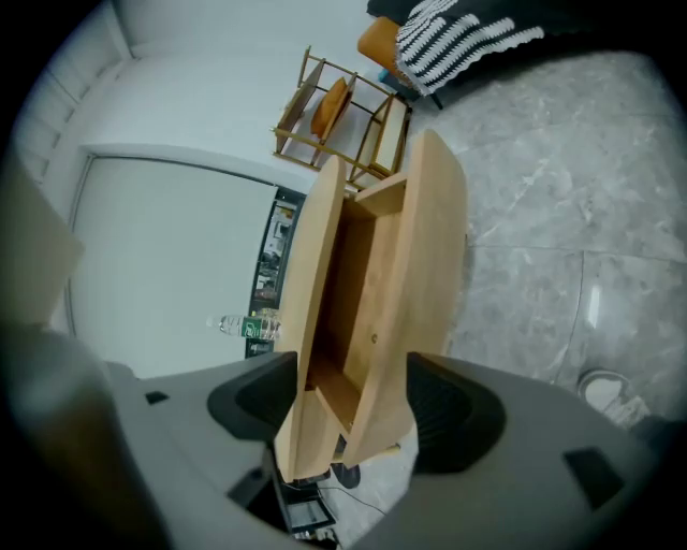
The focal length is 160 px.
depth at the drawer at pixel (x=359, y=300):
13.3 in.
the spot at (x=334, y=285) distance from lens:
18.0 in.
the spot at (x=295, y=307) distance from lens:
12.6 in.
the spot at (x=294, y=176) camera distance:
37.1 in.
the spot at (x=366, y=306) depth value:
12.2 in.
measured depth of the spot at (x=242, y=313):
41.1 in.
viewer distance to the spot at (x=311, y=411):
10.5 in.
